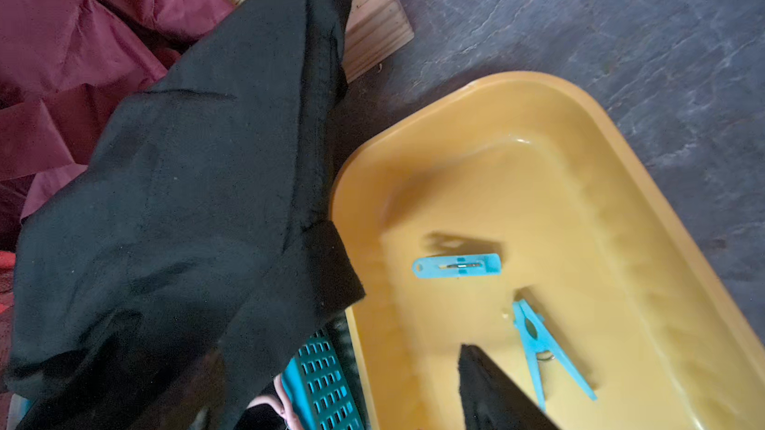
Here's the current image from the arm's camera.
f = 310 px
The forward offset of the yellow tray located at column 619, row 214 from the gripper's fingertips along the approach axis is 8 cm.
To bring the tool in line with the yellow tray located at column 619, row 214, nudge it right.
